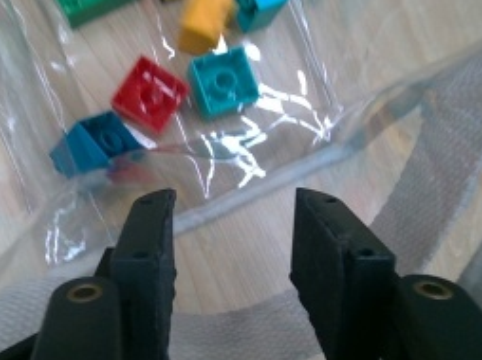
For the blue brick at (x=219, y=72) to reach the location of the red block at (x=152, y=93), what distances along the camera's left/right, up/down and forward/back are needed? Answer: Left 1.4 inches, down 0.6 inches, back 0.5 inches
From this view, does the red block at (x=152, y=93) appear narrower than 0.5 inches? (Y/N) Answer: N
Is the blue brick at (x=219, y=72) broader than 2 inches? (Y/N) Answer: N
